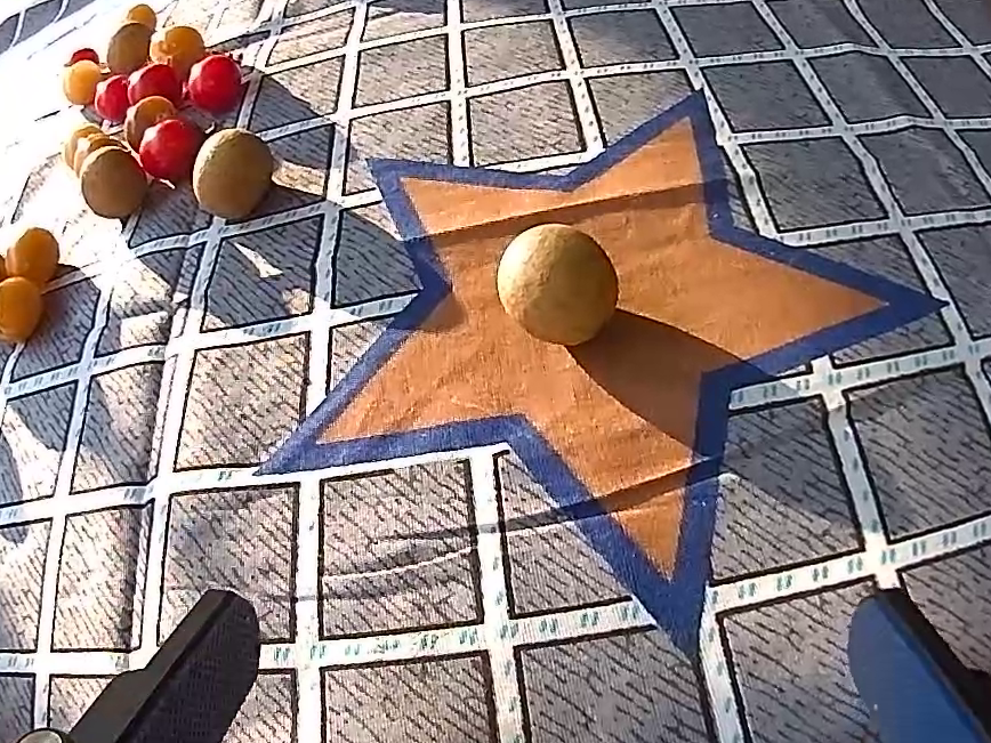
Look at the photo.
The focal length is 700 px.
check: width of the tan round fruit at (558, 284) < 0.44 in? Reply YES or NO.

NO

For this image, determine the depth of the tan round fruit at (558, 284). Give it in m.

I'd say 0.146 m.

